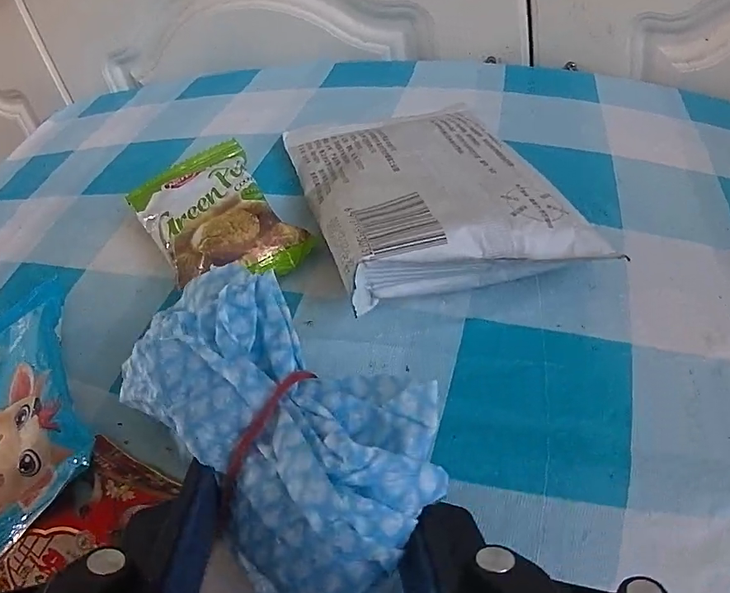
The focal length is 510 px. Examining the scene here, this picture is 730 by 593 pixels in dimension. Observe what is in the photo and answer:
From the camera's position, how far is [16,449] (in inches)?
5.14

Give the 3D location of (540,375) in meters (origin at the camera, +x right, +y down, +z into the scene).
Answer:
(0.053, 0.023, 0.145)

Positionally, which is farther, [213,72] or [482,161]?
[213,72]

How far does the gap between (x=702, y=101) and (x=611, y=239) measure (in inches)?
6.72

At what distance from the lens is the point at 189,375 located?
0.384 ft

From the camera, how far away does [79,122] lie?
1.157ft

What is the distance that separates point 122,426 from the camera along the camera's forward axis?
151mm

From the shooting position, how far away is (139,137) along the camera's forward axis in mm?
299

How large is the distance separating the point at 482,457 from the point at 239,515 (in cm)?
6.6

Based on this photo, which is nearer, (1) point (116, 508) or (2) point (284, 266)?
(1) point (116, 508)

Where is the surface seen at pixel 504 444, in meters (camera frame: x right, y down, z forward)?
(0.039, 0.040, 0.132)

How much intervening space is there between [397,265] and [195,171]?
109mm

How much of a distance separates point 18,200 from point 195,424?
0.275m

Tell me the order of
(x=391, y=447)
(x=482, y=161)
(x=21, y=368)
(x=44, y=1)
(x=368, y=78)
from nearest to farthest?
1. (x=391, y=447)
2. (x=21, y=368)
3. (x=482, y=161)
4. (x=368, y=78)
5. (x=44, y=1)

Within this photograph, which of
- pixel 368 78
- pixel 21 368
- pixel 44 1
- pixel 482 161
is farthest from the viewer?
pixel 44 1

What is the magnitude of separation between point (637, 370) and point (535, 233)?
0.054 metres

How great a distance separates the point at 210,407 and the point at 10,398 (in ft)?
0.321

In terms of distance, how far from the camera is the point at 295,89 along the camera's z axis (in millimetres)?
304

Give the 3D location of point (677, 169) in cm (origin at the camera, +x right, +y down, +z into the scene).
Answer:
(15.1, -6.3, 20.5)

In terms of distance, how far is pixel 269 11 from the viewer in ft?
1.027

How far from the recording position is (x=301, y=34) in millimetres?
321

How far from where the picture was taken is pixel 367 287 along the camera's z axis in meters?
0.148
